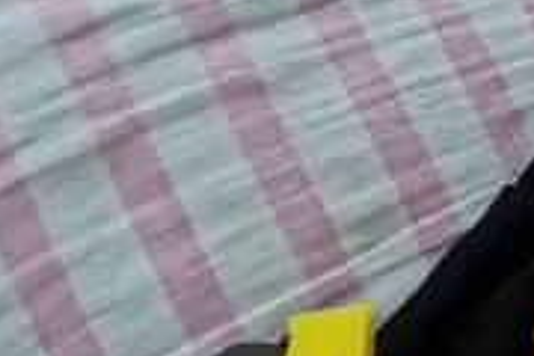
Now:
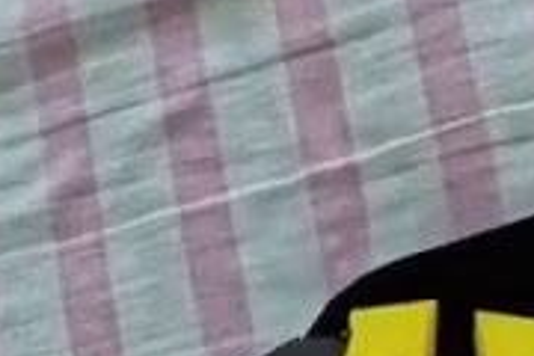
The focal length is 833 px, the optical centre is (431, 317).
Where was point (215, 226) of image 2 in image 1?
out of view
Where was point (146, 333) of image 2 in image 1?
out of view
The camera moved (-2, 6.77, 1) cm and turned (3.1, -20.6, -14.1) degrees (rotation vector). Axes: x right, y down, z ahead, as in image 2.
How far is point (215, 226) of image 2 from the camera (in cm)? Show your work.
Match in image 1: out of view, so can't triangulate
Depth ~ 20.0 cm
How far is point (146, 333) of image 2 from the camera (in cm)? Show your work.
Match in image 1: out of view, so can't triangulate
Depth ~ 19.6 cm
